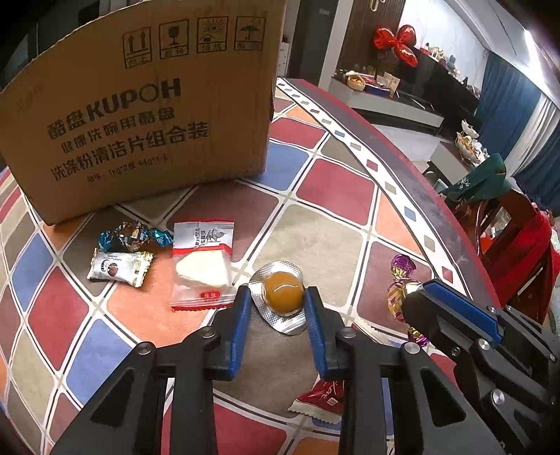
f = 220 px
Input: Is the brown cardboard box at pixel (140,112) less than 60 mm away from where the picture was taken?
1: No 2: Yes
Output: 1
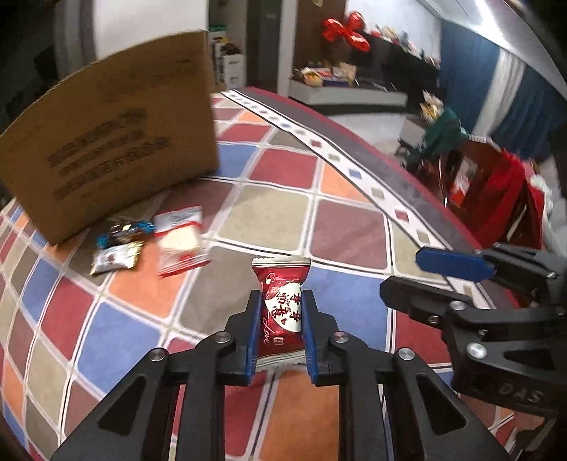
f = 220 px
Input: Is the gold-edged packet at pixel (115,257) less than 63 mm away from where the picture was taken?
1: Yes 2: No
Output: 2
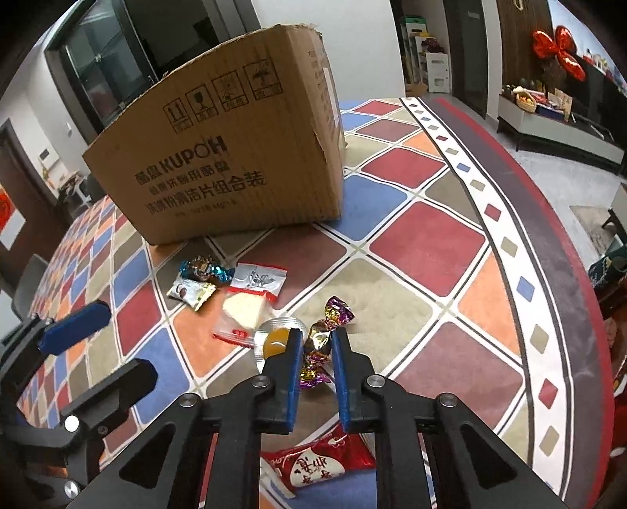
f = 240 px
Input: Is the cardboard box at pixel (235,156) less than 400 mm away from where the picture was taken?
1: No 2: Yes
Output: 2
